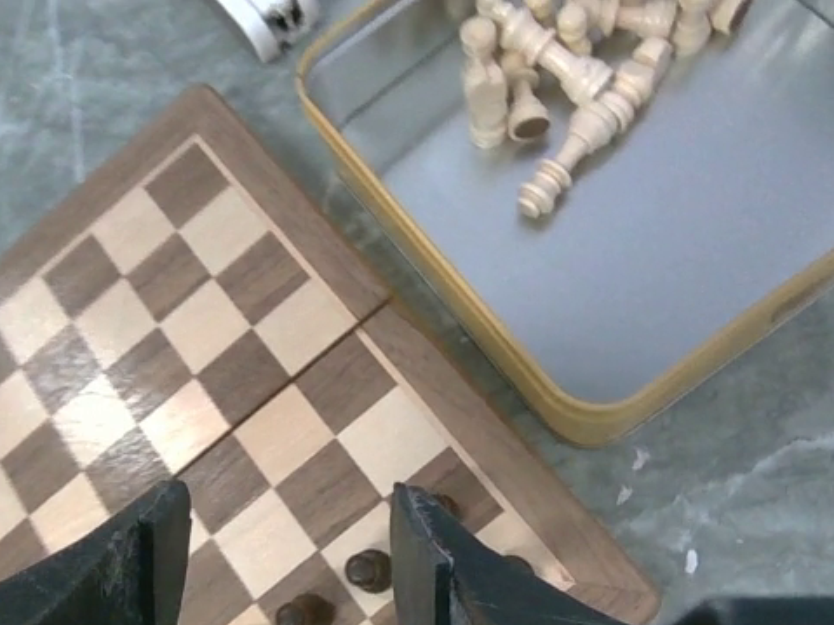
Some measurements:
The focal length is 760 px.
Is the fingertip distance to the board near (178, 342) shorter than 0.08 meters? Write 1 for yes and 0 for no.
0

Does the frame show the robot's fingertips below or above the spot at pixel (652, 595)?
above

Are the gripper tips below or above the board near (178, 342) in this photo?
below

